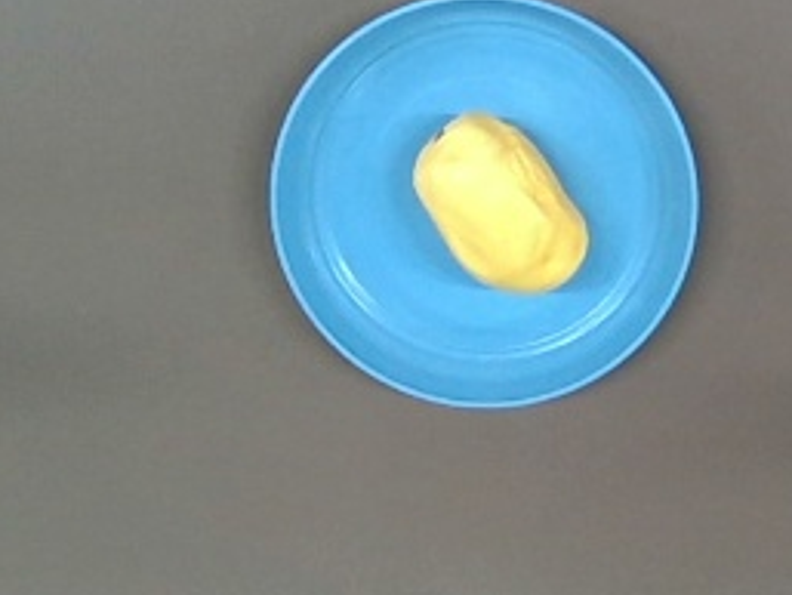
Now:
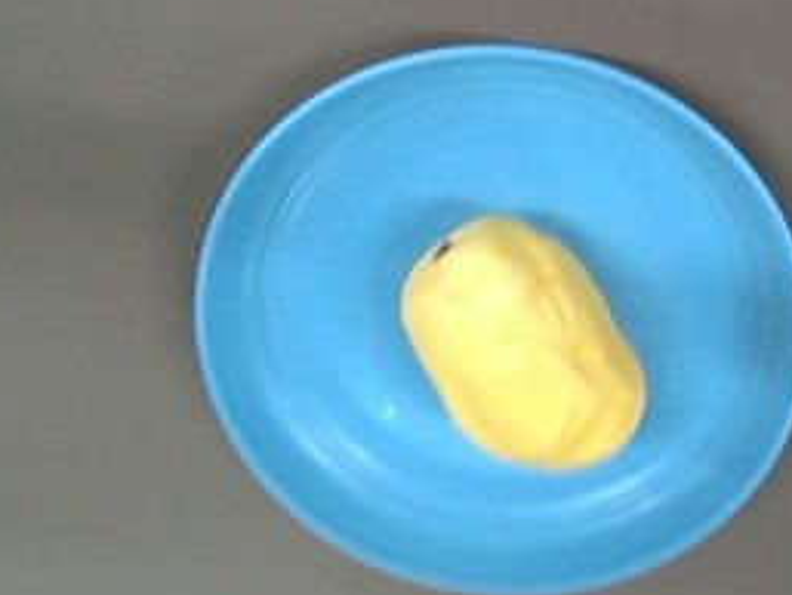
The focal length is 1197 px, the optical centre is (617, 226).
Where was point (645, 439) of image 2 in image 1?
[590, 275]
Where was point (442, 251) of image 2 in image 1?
[440, 135]
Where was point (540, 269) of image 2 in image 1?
[507, 140]
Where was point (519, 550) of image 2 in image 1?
[504, 374]
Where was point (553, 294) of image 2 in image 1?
[516, 153]
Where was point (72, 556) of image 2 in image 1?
[171, 417]
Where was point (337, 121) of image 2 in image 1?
[366, 58]
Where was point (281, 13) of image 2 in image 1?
out of view
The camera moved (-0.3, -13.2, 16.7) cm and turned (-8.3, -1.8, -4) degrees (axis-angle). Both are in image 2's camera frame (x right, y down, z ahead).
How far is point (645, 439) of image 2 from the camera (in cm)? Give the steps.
Same point in image 1: (590, 275)
Lens distortion: small
Corrected for the turn = (590, 275) rotated by (8.3, 1.8, 4) degrees = (630, 101)
Shift in y = 101 - 439 = -338 px
Pixels from centre = 101 - 226 = -125 px
Depth = (focal length * move down - pixels from centre * move ahead) / shift = (1197 * (-13.2) - (-125) * 16.7) / (-338) = (-15800.4 - (-2087.5)) / (-338) = -13712.9 / (-338) = 40.6 cm
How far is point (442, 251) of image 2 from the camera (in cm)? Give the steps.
Same point in image 1: (440, 135)
Lens distortion: small
Corrected for the turn = (440, 135) rotated by (8.3, 1.8, 4) degrees = (488, -53)
Shift in y = -53 - 251 = -304 px
Pixels from centre = -53 - 226 = -279 px
Depth = (focal length * move down - pixels from centre * move ahead) / shift = (1197 * (-13.2) - (-279) * 16.7) / (-304) = (-15800.4 - (-4659.3)) / (-304) = -11141.1 / (-304) = 36.6 cm
